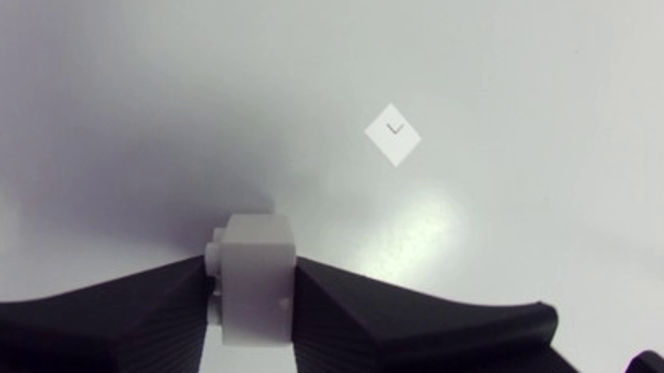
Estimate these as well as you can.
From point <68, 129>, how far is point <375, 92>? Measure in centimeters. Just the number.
11.3
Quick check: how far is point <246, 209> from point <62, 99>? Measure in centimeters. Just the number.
8.0
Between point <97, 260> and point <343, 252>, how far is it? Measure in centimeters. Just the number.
9.3
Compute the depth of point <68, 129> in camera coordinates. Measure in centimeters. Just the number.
10.6
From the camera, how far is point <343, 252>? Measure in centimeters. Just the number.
13.5
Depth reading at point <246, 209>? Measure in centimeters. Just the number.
12.5
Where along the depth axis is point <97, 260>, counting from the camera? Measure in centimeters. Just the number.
11.5
